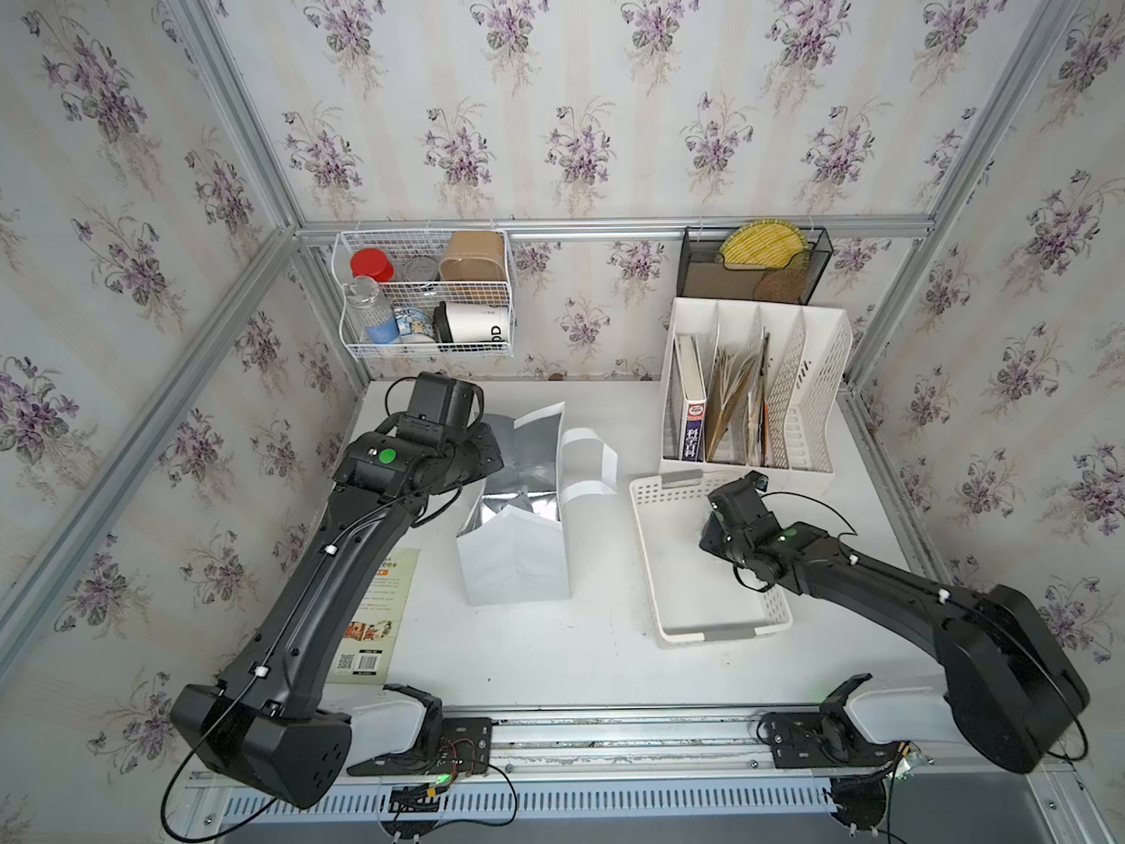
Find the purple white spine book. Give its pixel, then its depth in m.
(690, 365), 0.908 m
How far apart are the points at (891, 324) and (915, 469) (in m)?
0.32
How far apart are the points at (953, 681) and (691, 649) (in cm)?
43.7
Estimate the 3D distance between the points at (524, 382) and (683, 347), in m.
0.46
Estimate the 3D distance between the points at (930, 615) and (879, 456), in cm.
75.7
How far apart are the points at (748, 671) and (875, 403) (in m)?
0.72
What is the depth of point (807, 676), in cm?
81.7
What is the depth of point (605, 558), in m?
0.94
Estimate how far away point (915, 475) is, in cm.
107.6
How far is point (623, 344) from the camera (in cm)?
119.6
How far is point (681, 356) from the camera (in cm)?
92.0
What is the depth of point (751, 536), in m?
0.68
